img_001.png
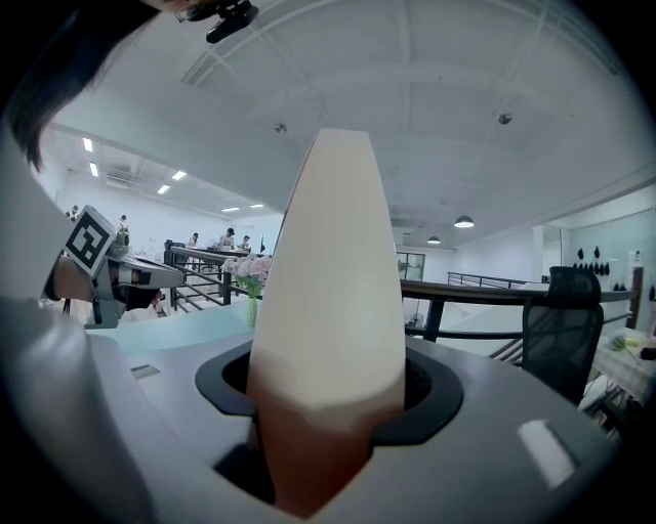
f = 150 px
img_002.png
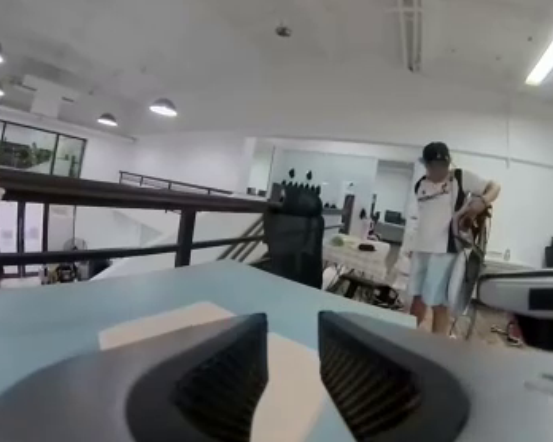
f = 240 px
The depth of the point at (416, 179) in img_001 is eleven feet.
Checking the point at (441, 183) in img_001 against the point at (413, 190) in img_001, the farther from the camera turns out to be the point at (413, 190) in img_001.
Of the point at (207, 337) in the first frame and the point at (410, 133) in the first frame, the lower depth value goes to the point at (207, 337) in the first frame.
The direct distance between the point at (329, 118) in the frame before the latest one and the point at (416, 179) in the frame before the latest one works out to nine feet.
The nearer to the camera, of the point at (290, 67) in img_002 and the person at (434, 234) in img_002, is the person at (434, 234) in img_002.
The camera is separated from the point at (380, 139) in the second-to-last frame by nine feet.
